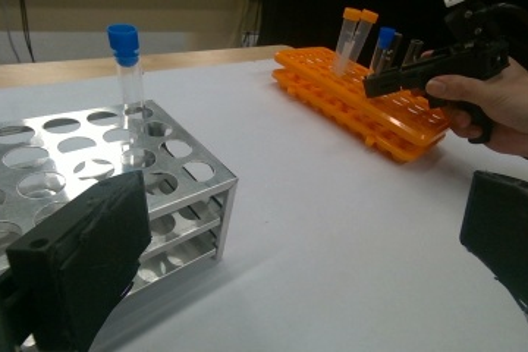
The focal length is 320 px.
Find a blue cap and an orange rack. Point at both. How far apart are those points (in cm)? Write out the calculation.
Blue cap: at (121, 33), depth ~ 17.2 cm
Orange rack: at (399, 128), depth ~ 36.0 cm
Difference in the image plane ~ 22.9 cm
Depth difference = 36.0 - 17.2 = 18.8 cm
Straight-line distance = sqrt(difference in the image plane**2 + depth difference**2) = sqrt(22.9**2 + 18.8**2) = 29.6 cm
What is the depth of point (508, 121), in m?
0.318
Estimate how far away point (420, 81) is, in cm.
33.5
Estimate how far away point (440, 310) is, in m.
0.236
